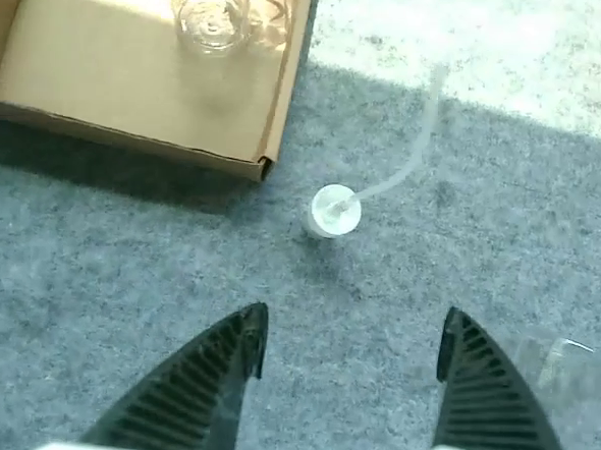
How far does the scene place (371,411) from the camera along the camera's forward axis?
0.233m

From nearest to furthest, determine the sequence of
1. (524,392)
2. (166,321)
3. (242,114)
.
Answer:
(524,392), (166,321), (242,114)

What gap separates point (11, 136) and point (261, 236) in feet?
0.443

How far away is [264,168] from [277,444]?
136 mm

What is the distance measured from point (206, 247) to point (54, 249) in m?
0.073

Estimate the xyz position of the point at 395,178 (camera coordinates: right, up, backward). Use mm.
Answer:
(53, 26, -255)

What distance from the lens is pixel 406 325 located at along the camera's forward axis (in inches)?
9.52

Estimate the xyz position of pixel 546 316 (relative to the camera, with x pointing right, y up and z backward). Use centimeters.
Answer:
(13.6, -5.0, -25.3)

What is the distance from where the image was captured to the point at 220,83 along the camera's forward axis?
25.1cm

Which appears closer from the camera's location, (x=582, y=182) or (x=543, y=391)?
(x=543, y=391)

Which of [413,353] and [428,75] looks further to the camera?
[428,75]

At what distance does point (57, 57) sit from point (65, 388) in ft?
0.548

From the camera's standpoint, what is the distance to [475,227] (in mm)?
256

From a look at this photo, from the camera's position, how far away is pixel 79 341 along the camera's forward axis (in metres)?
0.221

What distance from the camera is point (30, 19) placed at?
0.243 meters

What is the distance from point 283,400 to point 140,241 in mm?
107

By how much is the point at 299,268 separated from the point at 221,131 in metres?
0.084

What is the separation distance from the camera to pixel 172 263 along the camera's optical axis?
0.762 feet

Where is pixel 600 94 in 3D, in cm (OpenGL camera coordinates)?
(18.4, 8.0, -28.2)

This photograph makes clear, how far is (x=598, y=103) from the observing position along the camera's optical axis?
0.280 metres

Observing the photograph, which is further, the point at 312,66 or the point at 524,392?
the point at 312,66

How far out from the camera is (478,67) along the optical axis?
0.274 m

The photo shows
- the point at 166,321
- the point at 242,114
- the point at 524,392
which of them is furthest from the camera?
the point at 242,114
